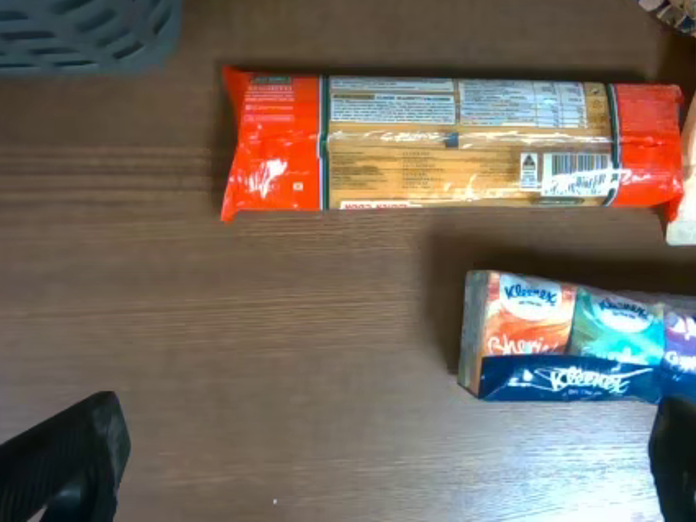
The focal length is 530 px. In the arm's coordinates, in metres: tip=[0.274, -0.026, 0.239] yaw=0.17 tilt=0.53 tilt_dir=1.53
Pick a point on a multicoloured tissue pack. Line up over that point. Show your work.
Multicoloured tissue pack: pixel (564, 342)
Where the gripper would land: (343, 314)
Offset right in the image: about 0.119 m
Offset up in the image: about -0.011 m
Image right, in the arm's axes = (cos(yaw), sin(yaw)) = (cos(0.17), sin(0.17)) = (0.986, 0.169)
Image up, in the arm's axes = (-sin(yaw), cos(yaw)) = (-0.169, 0.986)
Move = offset right * image right + offset up * image up = 0.119 * (0.986, 0.169) + (-0.011) * (-0.169, 0.986) = (0.119, 0.009) m
Goal = tip + move = (0.274, -0.026) + (0.119, 0.009) = (0.393, -0.017) m
Length of the move = sqrt(0.119^2 + 0.009^2) = 0.119 m
Lined up before the move (within 0.02 m)? 0.119 >= 0.02, so no
